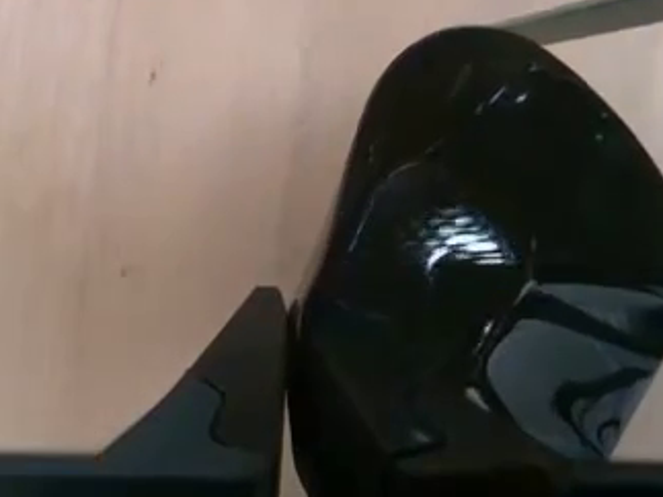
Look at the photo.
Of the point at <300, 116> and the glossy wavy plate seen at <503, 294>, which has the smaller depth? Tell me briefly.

Should be the glossy wavy plate seen at <503, 294>.

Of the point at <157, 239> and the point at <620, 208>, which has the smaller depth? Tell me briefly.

Should be the point at <620, 208>.

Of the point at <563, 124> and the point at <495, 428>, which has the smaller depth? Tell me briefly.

Should be the point at <495, 428>.

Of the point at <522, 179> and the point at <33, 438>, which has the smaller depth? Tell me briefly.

Should be the point at <522, 179>.

